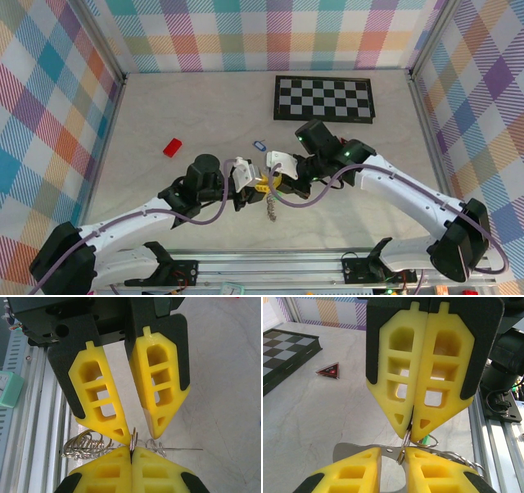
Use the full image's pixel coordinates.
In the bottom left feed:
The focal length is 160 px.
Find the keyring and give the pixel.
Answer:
[87,446]

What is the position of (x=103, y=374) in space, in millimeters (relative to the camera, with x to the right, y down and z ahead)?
(-13, -10, 81)

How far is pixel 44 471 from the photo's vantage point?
26.2cm

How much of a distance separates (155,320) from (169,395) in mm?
41

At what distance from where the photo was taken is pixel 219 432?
10.55 inches

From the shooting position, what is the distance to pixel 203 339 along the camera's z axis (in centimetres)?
32.6

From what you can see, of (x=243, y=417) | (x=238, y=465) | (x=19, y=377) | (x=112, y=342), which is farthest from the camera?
(x=19, y=377)

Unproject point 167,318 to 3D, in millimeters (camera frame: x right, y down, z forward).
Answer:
(19, -38, 77)

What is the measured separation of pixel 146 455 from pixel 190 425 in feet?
0.72

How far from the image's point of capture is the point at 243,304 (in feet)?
1.15

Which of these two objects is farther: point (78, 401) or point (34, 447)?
point (34, 447)

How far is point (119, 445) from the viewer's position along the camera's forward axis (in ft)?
0.88

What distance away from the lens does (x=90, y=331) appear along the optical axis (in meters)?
0.08

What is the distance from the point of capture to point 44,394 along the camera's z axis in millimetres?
306

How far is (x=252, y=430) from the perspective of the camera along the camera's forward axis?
0.27 m

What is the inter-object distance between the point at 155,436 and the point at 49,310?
3.43 inches

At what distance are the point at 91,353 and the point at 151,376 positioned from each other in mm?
36

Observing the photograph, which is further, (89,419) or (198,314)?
(198,314)
